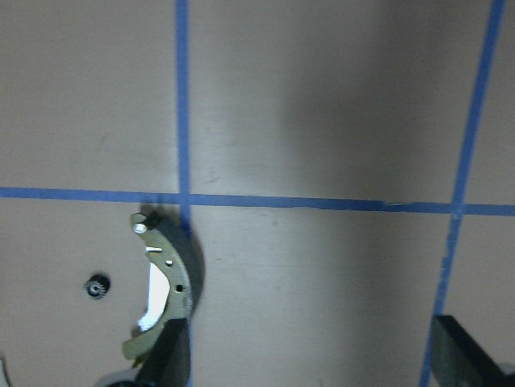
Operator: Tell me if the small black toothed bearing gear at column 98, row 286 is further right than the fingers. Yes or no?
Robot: no
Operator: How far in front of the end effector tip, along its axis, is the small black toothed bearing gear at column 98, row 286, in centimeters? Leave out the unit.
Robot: 20.4
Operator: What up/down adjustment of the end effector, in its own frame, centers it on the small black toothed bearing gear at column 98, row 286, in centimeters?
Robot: 6.1 down
